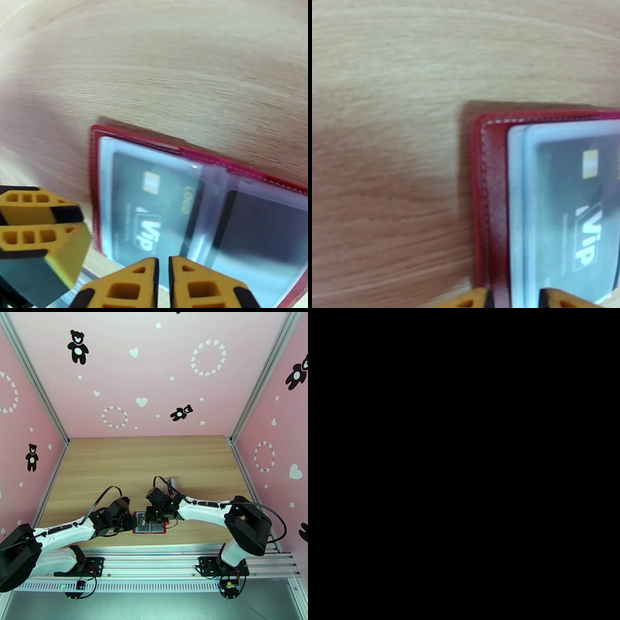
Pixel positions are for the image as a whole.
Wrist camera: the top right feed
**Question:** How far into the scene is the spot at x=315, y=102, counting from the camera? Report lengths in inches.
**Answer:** 3.0 inches

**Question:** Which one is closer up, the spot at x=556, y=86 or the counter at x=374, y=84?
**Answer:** the counter at x=374, y=84

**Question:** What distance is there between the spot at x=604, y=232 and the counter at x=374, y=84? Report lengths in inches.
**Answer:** 4.4 inches

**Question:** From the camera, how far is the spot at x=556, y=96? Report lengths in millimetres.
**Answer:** 106 millimetres

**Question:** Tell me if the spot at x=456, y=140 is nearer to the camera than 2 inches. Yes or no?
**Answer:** no

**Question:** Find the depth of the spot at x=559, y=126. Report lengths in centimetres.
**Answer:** 9.7 centimetres

